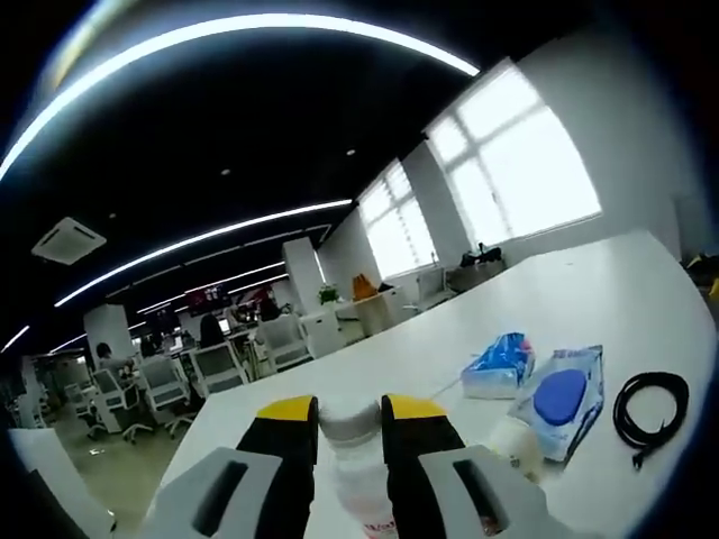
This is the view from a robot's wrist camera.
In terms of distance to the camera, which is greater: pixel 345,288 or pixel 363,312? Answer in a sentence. Pixel 345,288 is farther.
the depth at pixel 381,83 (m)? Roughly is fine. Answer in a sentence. It's 2.1 m away.
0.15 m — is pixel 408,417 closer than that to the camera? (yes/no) yes
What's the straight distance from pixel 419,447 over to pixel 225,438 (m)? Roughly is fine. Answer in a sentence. I'd say 0.6 m.
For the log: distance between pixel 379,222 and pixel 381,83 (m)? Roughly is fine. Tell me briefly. 2.7 m
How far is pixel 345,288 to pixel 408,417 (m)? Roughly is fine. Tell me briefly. Looks like 5.3 m.
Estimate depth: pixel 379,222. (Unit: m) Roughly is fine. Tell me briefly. Depth: 4.5 m.
